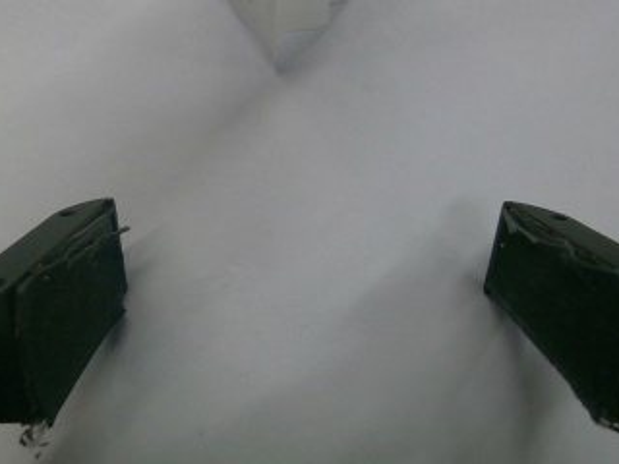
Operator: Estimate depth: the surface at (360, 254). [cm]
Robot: Roughly 10 cm from the viewpoint.
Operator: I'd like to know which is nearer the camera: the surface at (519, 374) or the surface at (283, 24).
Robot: It looks like the surface at (519, 374) is nearer.
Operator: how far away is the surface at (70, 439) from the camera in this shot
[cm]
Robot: Somewhere near 8 cm.
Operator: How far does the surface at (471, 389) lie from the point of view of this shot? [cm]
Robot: I'd estimate 9 cm.
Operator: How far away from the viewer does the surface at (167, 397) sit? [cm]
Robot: It's roughly 8 cm from the lens.
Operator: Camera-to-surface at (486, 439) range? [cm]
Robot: About 9 cm from the camera.
